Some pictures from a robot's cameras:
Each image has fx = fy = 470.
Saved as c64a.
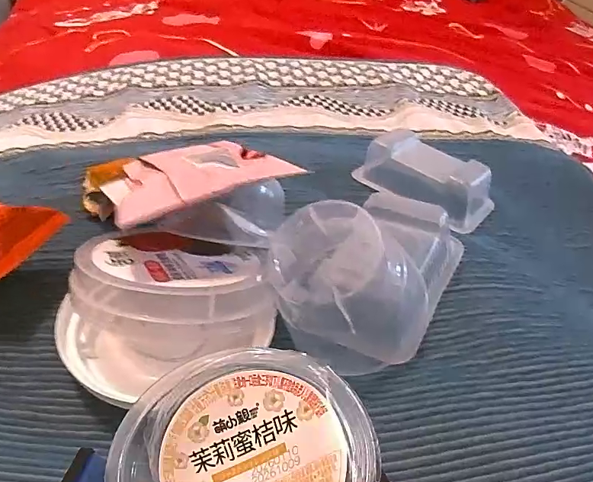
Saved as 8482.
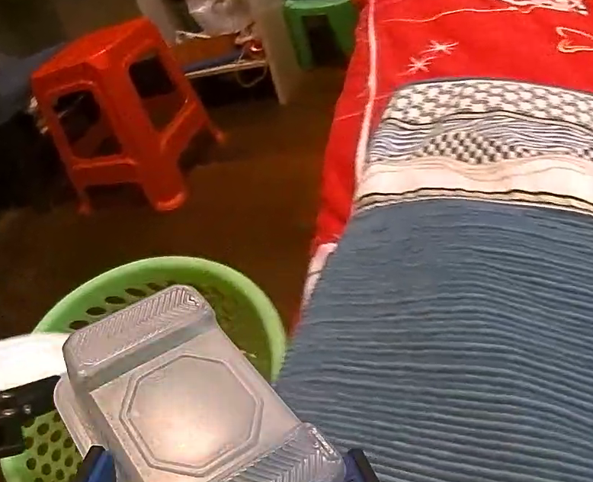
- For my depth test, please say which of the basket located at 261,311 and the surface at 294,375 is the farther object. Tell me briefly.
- The basket located at 261,311 sits farther back.
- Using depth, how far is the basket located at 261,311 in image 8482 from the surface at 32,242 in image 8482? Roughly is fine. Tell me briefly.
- Somewhere around 119 cm.
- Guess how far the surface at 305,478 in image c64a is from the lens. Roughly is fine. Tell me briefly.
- It's 10 cm away.
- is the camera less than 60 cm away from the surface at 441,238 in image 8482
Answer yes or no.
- Yes
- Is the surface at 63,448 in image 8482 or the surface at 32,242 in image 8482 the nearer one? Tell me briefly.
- It's the surface at 63,448 in image 8482.
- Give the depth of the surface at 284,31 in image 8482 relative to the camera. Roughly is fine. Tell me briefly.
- Close to 153 cm.
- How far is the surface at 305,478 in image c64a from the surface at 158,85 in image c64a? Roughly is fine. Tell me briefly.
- They're about 41 cm apart.
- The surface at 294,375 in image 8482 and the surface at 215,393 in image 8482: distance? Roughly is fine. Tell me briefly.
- About 13 cm.
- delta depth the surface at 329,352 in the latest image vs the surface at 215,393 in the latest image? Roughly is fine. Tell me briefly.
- The surface at 329,352 in the latest image is farther by 12 cm.
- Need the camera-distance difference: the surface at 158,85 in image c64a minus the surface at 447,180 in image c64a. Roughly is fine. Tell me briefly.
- Around 15 cm deeper.
